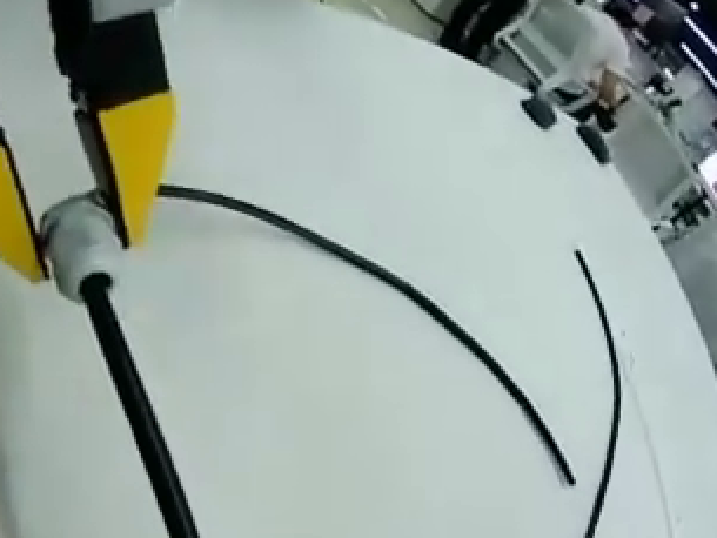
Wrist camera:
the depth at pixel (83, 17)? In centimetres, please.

It's roughly 9.2 centimeters from the lens.

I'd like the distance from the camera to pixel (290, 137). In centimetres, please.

Around 34.4 centimeters.

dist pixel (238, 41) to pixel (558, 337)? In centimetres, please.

Just about 37.1 centimeters.

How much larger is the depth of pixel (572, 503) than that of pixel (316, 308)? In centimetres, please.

5.3 centimeters farther.

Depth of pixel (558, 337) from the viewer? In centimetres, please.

41.8 centimeters or so.

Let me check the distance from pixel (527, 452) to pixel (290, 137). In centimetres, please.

About 27.0 centimeters apart.

